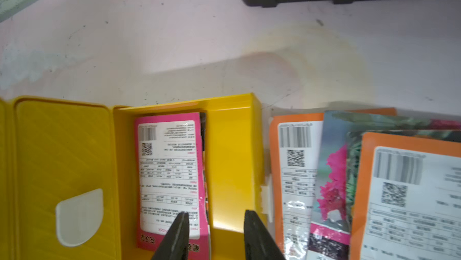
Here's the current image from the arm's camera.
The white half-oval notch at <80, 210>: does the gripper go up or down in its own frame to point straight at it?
Move down.
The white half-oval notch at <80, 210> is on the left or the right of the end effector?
It's left for the white half-oval notch at <80, 210>.
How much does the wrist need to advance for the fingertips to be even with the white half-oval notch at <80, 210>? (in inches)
1.4 in along the approach axis.
